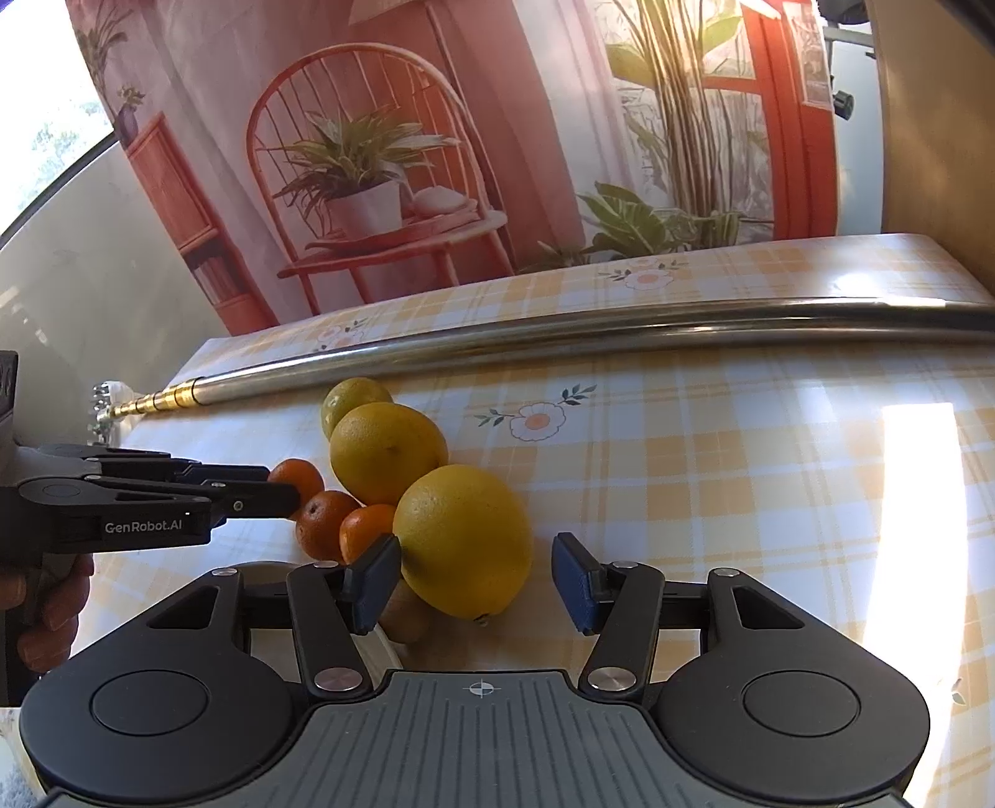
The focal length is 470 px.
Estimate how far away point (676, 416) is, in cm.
22.3
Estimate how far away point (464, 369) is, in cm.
31.0
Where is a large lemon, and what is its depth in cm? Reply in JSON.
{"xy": [461, 526], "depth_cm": 15.8}
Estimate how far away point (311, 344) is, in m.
0.43
